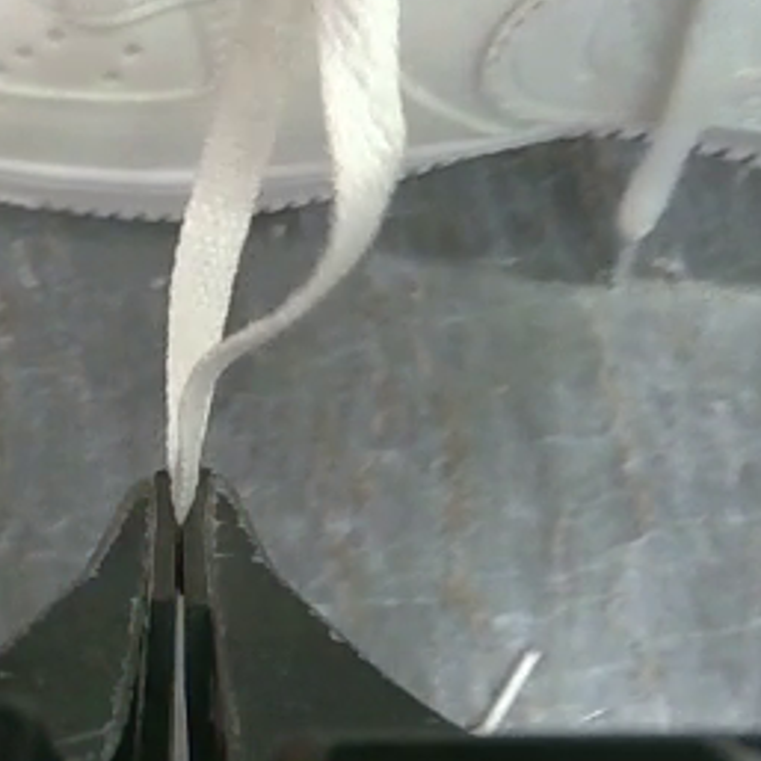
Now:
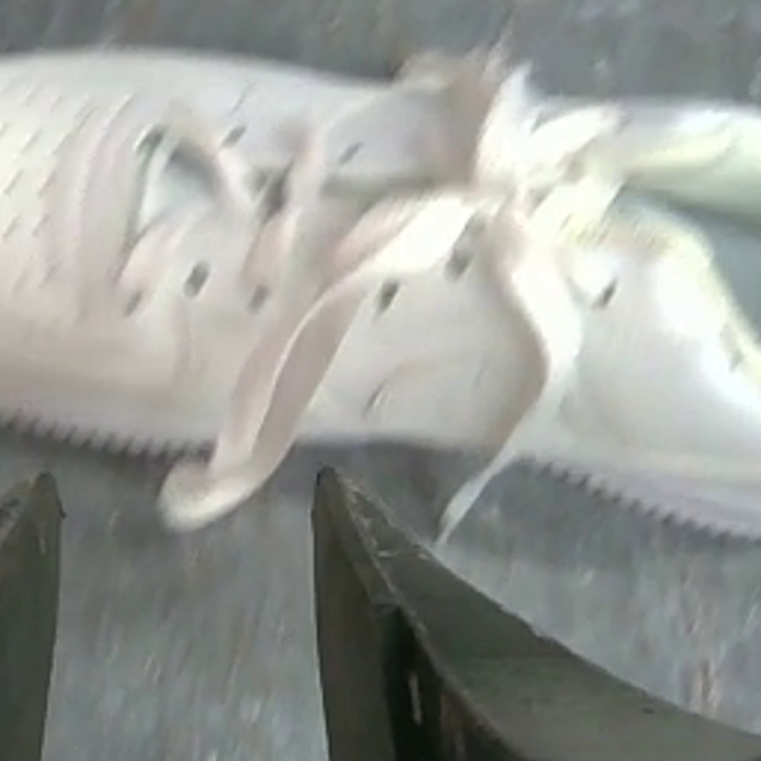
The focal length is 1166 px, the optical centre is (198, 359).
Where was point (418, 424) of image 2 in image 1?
[559, 101]
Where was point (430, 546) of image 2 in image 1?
[597, 316]
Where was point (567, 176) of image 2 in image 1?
out of view
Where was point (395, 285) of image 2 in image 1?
out of view
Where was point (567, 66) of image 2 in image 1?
out of view
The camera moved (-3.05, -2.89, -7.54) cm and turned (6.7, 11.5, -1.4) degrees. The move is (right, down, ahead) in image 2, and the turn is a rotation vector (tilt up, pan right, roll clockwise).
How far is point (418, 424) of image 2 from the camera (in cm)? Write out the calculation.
Match in image 1: (559, 101)
Lens distortion: small
Without the rotation = (559, 101) rotated by (-6.7, -11.5, 1.4) degrees = (314, 254)
Disparity in y = 254 - 424 = -170 px
Pixels from centre = 254 - 359 = -105 px
Depth = (focal length × move down - pixels from centre × move ahead) / disparity = (1166 × (-2.89) - (-105) × (-7.54)) / (-170) = (-3369.74 - 791.7) / (-170) = -4161.44 / (-170) = 24.5 cm
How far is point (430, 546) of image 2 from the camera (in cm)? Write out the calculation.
Match in image 1: (597, 316)
Lens distortion: small
Without the rotation = (597, 316) rotated by (-6.7, -11.5, 1.4) degrees = (349, 458)
Disparity in y = 458 - 546 = -88 px
Pixels from centre = 458 - 359 = 99 px
Depth = (focal length × move down - pixels from centre × move ahead) / disparity = (1166 × (-2.89) - 99 × (-7.54)) / (-88) = (-3369.74 - (-746.46)) / (-88) = -2623.28 / (-88) = 29.8 cm
